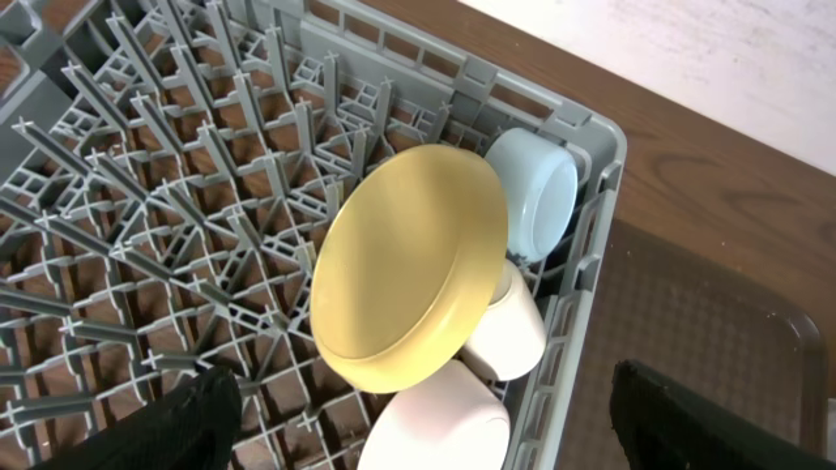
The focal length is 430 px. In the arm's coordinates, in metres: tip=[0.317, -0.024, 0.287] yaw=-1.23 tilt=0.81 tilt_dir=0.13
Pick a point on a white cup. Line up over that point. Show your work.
White cup: at (503, 350)
Going straight down, the gripper lands at: (354, 381)
Gap right in the picture ≈ 0.111 m
Gap up in the picture ≈ 0.022 m
Picture right, in the arm's axes = (cos(yaw), sin(yaw)) = (cos(-1.23), sin(-1.23)) = (0.334, -0.942)
Picture up, in the arm's axes = (-sin(yaw), cos(yaw)) = (0.942, 0.334)
Move = gap right · picture right + gap up · picture up = 0.111 · (0.334, -0.942) + 0.022 · (0.942, 0.334) = (0.058, -0.097) m
Target = tip + move = (0.317, -0.024) + (0.058, -0.097) = (0.375, -0.121) m
Distance to move = √(0.058² + (-0.097)²) = 0.113 m
Already lined up (within 0.02 m)? 0.113 ≥ 0.02, so no
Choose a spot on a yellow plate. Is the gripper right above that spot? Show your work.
Yellow plate: at (408, 272)
Going straight down, the gripper lands at: (354, 381)
Gap right in the picture ≈ 0.026 m
Gap up in the picture ≈ 0.064 m
Picture right, in the arm's axes = (cos(yaw), sin(yaw)) = (cos(-1.23), sin(-1.23)) = (0.334, -0.942)
Picture up, in the arm's axes = (-sin(yaw), cos(yaw)) = (0.942, 0.334)
Move = gap right · picture right + gap up · picture up = 0.026 · (0.334, -0.942) + 0.064 · (0.942, 0.334) = (0.069, -0.003) m
Target = tip + move = (0.317, -0.024) + (0.069, -0.003) = (0.386, -0.027) m
Distance to move = √(0.069² + (-0.003)²) = 0.069 m
Lined up (within 0.02 m)? 0.069 ≥ 0.02, so no
